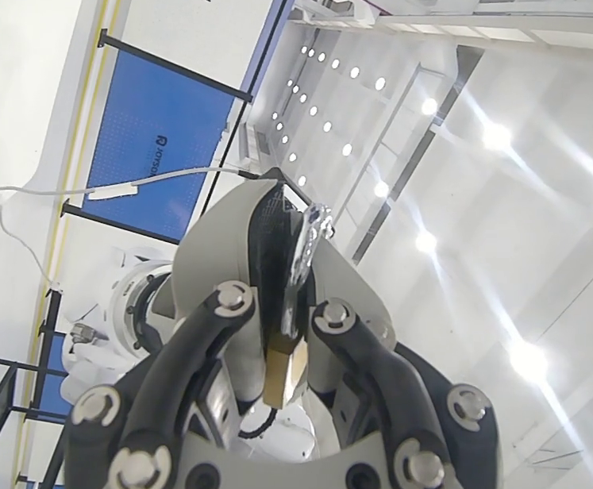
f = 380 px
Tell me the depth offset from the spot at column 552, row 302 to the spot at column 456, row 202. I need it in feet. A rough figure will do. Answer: 4
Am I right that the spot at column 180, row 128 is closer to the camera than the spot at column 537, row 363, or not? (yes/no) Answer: yes
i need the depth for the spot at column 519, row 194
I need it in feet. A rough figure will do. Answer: 16
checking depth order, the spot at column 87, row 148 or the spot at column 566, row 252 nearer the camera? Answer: spot at column 87, row 148
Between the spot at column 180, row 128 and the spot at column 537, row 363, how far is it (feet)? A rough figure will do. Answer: 16
